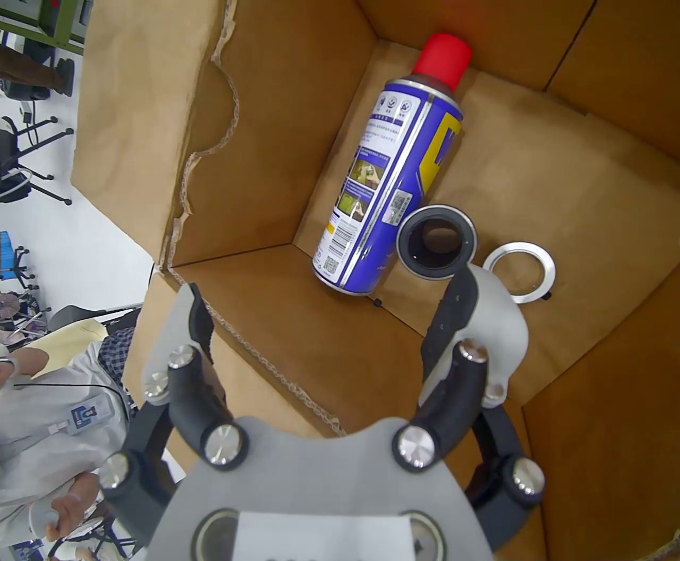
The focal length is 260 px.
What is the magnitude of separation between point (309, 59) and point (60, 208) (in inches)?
120.27

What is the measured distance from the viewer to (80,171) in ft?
0.636

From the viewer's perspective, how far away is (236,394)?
0.157m

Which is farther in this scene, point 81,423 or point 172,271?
point 81,423

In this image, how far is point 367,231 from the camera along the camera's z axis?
191 mm

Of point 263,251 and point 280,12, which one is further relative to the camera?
point 263,251

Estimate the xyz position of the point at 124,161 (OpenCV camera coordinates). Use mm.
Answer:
(-141, -76, 167)

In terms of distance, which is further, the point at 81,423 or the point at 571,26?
the point at 81,423

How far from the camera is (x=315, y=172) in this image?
25.6 centimetres

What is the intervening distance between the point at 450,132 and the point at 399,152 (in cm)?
3.7

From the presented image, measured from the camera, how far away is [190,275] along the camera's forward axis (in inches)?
7.28

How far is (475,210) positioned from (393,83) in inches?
4.61

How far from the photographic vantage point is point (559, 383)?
0.191m

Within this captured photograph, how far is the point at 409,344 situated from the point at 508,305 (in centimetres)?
16.5

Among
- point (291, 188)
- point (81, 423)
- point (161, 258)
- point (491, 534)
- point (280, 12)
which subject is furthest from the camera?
point (81, 423)

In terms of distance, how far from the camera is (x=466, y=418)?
0.202ft

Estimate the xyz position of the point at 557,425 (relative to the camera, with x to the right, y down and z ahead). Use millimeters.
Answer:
(167, 112, 168)

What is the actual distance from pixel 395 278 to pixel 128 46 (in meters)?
0.263

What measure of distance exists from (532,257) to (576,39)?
5.55 inches

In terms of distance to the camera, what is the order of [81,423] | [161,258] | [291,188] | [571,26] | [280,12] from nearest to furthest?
[571,26] < [280,12] < [161,258] < [291,188] < [81,423]

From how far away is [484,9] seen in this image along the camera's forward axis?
0.119m

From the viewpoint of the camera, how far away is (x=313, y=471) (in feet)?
0.176

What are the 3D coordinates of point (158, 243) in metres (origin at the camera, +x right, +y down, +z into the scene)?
(-0.119, -0.020, 0.175)
